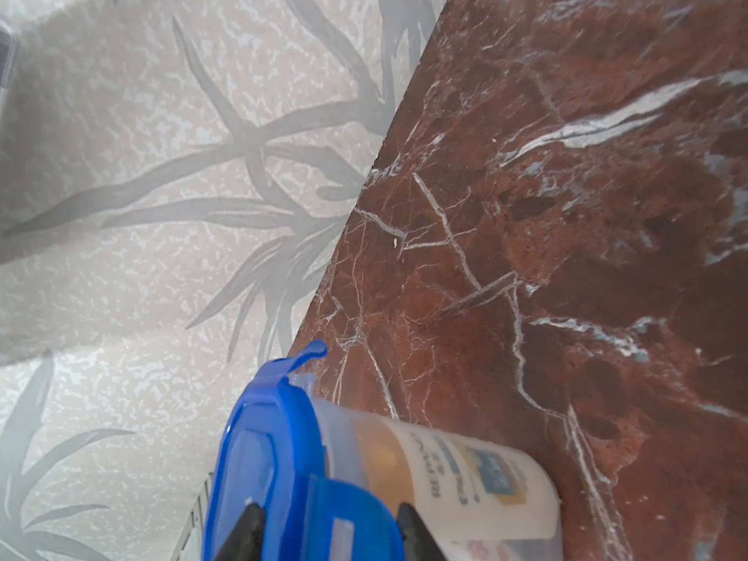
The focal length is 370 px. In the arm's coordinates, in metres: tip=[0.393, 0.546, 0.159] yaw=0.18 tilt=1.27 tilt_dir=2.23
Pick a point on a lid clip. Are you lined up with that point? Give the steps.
Lid clip: at (350, 540)
Where the gripper would land if lowered straight down: (326, 517)
Error right in the picture ≈ 0.017 m
Error up in the picture ≈ -0.005 m
Picture right, in the arm's axes = (cos(yaw), sin(yaw)) = (cos(0.18), sin(0.18)) = (0.984, 0.179)
Picture up, in the arm's axes = (-sin(yaw), cos(yaw)) = (-0.179, 0.984)
Move = error right × picture right + error up × picture up = 0.017 × (0.984, 0.179) + (-0.005) × (-0.179, 0.984) = (0.018, -0.002) m
Target = tip + move = (0.393, 0.546) + (0.018, -0.002) = (0.411, 0.544) m
Distance to move = √(0.018² + (-0.002)²) = 0.018 m
Lined up (within 0.02 m)? 0.018 < 0.02, so yes
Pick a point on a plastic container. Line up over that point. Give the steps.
Plastic container: at (436, 477)
Where the gripper would land if lowered straight down: (326, 517)
Error right in the picture ≈ -0.007 m (measured parallel to the ground, though from here the point appears right of the landing spot)
Error up in the picture ≈ 0.014 m
Picture right, in the arm's axes = (cos(yaw), sin(yaw)) = (cos(0.18), sin(0.18)) = (0.984, 0.179)
Picture up, in the arm's axes = (-sin(yaw), cos(yaw)) = (-0.179, 0.984)
Move = error right × picture right + error up × picture up = -0.007 × (0.984, 0.179) + 0.014 × (-0.179, 0.984) = (-0.009, 0.013) m
Target = tip + move = (0.393, 0.546) + (-0.009, 0.013) = (0.384, 0.559) m
Distance to move = √((-0.009)² + 0.013²) = 0.016 m
Lined up already (within 0.02 m)? 0.016 < 0.02, so yes
